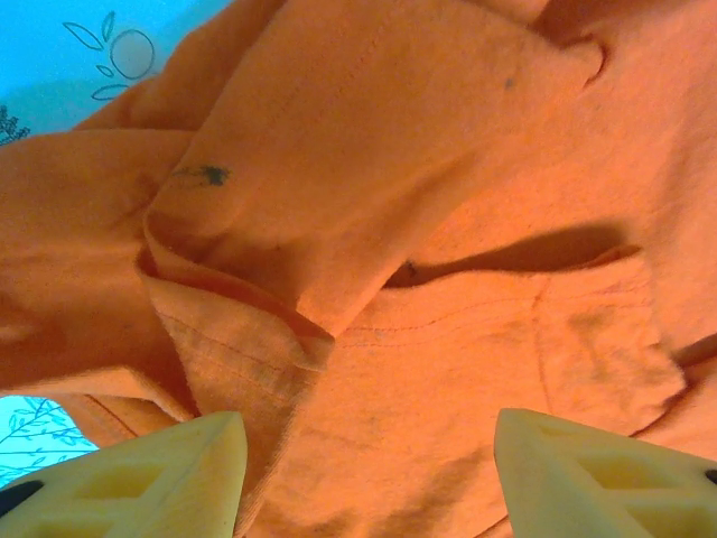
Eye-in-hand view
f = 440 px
1. How far do the arm's fingertips sit from the orange cloth at [374, 224] in millimeters? Reply in plain English.
The gap is 57 millimetres.
